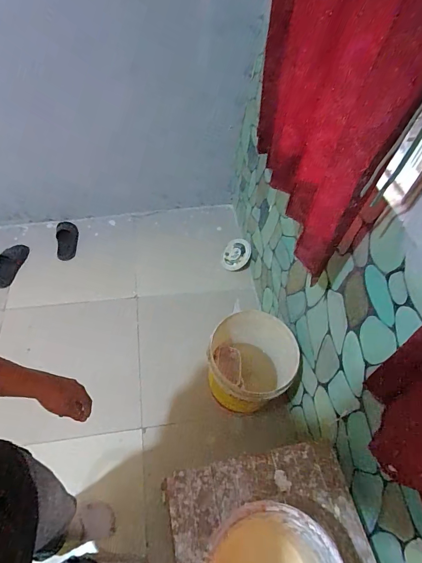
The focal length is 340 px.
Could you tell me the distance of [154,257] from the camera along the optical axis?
1966mm

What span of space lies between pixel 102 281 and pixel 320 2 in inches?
60.69

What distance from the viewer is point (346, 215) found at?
0.652 meters

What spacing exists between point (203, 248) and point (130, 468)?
3.699 ft

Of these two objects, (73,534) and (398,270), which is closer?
(398,270)

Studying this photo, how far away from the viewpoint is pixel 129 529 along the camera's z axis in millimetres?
1157

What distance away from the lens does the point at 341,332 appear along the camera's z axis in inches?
38.18

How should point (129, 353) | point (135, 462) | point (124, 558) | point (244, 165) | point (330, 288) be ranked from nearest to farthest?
point (330, 288) < point (124, 558) < point (135, 462) < point (129, 353) < point (244, 165)

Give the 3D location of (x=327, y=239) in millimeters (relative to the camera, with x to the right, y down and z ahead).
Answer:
(273, -99, 796)

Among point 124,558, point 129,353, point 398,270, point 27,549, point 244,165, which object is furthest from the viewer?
point 244,165

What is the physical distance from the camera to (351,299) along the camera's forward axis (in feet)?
2.828

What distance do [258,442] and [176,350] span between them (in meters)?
0.539

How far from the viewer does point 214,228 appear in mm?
1937

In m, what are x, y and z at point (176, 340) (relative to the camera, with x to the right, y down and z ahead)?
(-0.166, 0.280, 1.614)

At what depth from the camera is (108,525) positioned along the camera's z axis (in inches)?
45.73

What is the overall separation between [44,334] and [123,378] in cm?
44.0

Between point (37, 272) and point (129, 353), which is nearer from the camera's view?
point (129, 353)

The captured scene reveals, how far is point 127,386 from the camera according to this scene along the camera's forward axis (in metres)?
1.485

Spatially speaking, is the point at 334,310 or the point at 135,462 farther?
the point at 135,462

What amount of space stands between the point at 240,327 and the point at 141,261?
0.809 meters

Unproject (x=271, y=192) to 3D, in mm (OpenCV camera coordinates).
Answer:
(250, -369, 1407)

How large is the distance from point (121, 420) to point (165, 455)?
0.232m

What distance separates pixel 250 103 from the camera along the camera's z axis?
1.503 metres
